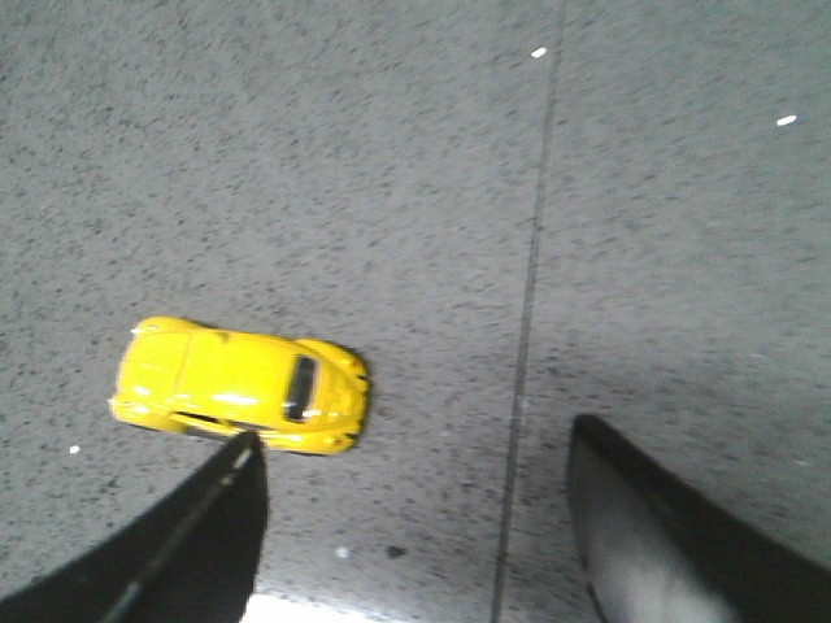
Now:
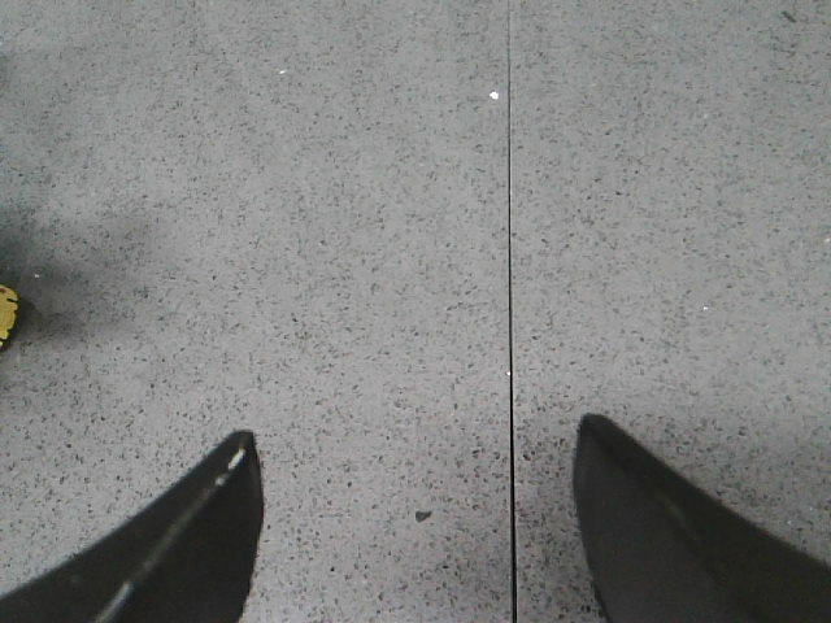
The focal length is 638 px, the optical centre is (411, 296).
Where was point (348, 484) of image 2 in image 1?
[311, 501]
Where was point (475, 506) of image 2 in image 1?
[456, 551]
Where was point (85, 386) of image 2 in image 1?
[14, 333]
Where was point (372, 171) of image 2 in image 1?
[386, 123]
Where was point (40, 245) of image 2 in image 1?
out of view
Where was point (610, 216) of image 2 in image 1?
[661, 223]
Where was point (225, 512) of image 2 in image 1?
on the gripper
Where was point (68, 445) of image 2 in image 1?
out of view
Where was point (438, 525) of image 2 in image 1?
[410, 565]
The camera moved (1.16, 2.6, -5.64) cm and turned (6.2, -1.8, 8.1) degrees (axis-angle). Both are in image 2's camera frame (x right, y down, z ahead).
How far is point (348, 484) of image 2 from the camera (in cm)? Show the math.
Same point in image 1: (311, 501)
Lens distortion: small
Corrected for the turn = (311, 501) rotated by (-6.2, 1.8, -8.1) degrees = (364, 590)
Shift in y = 590 - 484 = 106 px
Pixels from centre = 590 - 296 = 294 px
Depth = (focal length * move down - pixels from centre * move ahead) / shift = (638 * 2.6 - 294 * (-5.64)) / 106 = (1658.8 - (-1658.16)) / 106 = 3316.96 / 106 = 31.3 cm
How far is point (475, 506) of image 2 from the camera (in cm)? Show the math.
Same point in image 1: (456, 551)
Lens distortion: small
Corrected for the turn = (456, 551) rotated by (-6.2, 1.8, -8.1) degrees = (521, 625)
Shift in y = 625 - 506 = 119 px
Pixels from centre = 625 - 296 = 329 px
Depth = (focal length * move down - pixels from centre * move ahead) / shift = (638 * 2.6 - 329 * (-5.64)) / 119 = (1658.8 - (-1855.56)) / 119 = 3514.36 / 119 = 29.5 cm
